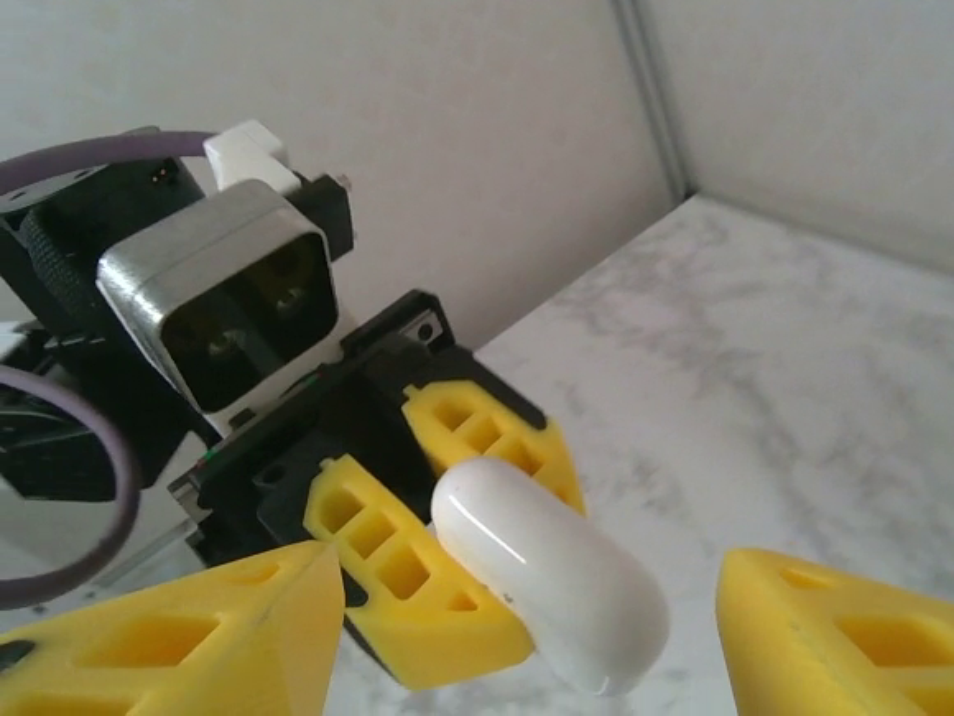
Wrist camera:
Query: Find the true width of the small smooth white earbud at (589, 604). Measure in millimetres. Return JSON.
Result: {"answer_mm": 24}
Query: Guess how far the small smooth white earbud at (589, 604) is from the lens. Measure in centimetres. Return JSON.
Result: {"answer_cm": 12.5}
